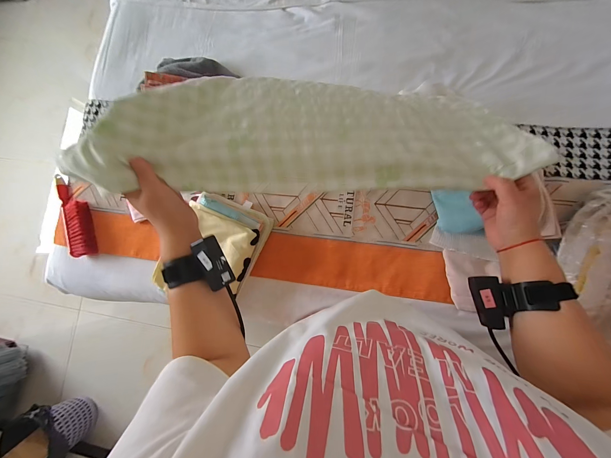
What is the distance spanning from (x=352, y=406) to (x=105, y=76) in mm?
1193

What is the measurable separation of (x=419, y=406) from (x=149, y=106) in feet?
1.601

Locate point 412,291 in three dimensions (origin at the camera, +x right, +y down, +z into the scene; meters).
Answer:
(0.276, 0.160, 0.667)

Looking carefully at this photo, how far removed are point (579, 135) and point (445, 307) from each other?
537mm

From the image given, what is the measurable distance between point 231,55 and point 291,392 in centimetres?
97.3

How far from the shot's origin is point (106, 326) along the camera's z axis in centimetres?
140.3

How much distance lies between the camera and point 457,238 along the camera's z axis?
0.665 metres

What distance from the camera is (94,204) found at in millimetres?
816

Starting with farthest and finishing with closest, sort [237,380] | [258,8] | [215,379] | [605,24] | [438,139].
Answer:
[258,8], [605,24], [438,139], [215,379], [237,380]

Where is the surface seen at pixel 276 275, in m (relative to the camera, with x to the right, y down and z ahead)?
(-0.080, 0.129, 0.721)

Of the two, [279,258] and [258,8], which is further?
[258,8]

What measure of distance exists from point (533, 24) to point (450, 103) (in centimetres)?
50.9

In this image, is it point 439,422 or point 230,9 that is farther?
point 230,9

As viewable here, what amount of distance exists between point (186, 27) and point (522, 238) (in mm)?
1124

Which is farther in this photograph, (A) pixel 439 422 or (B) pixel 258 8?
(B) pixel 258 8

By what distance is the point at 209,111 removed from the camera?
41.1cm

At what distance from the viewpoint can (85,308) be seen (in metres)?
1.361

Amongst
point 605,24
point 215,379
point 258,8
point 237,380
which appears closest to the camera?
point 237,380

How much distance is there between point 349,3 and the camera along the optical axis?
780mm

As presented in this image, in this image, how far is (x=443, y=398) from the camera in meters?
0.190

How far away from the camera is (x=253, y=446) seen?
150 millimetres

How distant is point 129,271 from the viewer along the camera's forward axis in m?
0.790

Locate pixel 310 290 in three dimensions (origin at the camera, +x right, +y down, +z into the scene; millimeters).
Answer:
(15, 171, 721)
